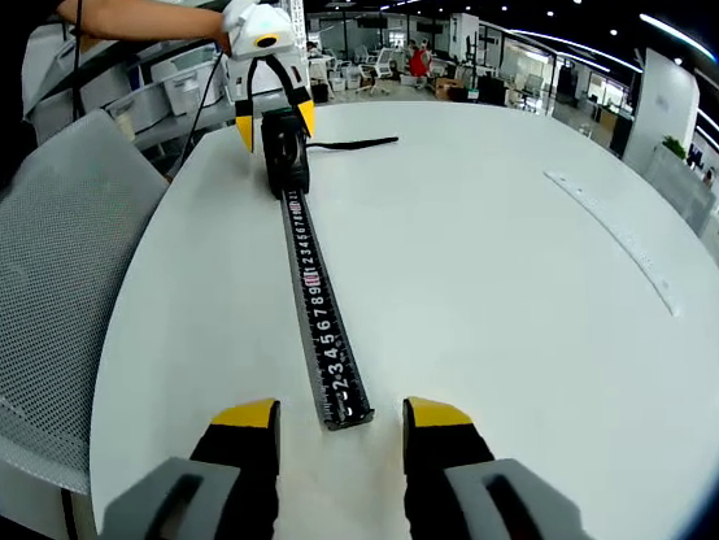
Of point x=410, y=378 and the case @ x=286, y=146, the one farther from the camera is the case @ x=286, y=146.
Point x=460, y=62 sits 146 inches from the camera.
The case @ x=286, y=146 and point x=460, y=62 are 212 inches apart.
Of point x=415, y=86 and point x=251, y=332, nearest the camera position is point x=251, y=332.
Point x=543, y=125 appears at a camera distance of 24 inches.
